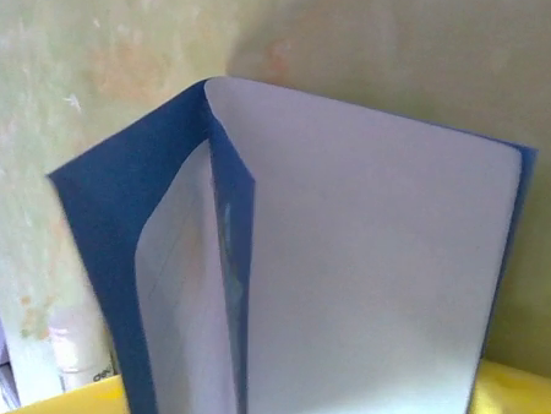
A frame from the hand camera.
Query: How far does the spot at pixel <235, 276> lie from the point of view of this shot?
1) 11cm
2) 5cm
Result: 1)
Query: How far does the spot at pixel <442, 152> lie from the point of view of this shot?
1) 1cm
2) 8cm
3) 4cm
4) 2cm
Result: 2)
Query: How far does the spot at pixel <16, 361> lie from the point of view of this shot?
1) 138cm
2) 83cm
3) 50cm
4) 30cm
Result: 3)
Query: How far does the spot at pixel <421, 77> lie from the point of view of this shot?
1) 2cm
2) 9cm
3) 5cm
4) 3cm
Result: 2)
